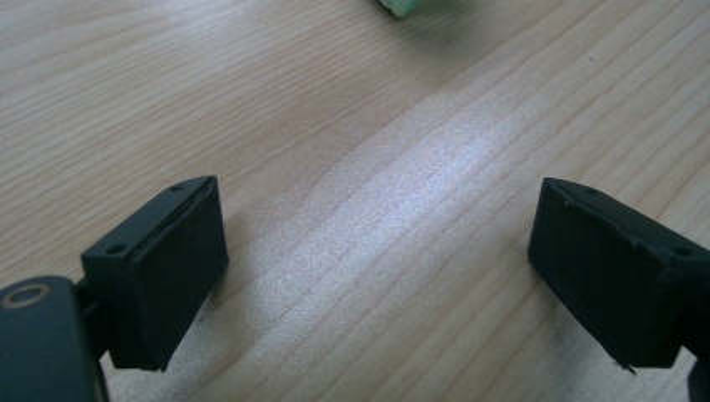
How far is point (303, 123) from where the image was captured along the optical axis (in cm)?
11.8

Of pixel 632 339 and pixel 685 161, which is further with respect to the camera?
pixel 685 161

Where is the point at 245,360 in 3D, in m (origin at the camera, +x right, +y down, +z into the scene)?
(-0.027, 0.039, 0.089)

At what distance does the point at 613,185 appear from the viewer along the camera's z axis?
110 mm

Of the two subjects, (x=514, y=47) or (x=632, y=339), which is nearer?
(x=632, y=339)

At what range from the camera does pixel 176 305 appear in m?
0.07

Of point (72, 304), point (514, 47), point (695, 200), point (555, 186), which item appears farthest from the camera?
point (514, 47)

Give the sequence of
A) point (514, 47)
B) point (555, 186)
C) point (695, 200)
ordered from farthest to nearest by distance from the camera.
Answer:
1. point (514, 47)
2. point (695, 200)
3. point (555, 186)

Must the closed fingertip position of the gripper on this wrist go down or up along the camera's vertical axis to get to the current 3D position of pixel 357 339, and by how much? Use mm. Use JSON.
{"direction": "down", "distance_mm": 33}

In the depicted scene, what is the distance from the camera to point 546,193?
8.4cm

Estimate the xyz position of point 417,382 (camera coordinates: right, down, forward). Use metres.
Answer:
(0.015, 0.044, 0.087)

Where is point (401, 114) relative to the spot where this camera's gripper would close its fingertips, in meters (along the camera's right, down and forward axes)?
(0.005, -0.030, 0.008)

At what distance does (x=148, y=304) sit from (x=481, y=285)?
7.8 centimetres

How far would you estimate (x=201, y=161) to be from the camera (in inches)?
4.39

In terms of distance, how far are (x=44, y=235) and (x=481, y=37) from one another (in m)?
0.15

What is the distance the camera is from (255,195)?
0.11 metres

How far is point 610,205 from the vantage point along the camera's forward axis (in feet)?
0.24

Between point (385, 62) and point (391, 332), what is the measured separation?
9.0 cm

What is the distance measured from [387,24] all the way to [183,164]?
89mm

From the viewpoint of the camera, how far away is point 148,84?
0.12m

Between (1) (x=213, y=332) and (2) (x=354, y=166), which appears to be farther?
(2) (x=354, y=166)

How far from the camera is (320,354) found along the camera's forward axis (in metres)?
0.09

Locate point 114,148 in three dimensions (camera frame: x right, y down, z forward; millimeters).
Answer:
(-75, -17, 113)

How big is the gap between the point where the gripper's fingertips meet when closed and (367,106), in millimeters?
35

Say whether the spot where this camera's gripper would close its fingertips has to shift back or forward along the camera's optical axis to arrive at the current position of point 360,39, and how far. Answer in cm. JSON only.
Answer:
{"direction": "forward", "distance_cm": 2.2}

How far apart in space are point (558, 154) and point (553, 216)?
42 mm

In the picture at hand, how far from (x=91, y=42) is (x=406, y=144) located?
0.393 ft
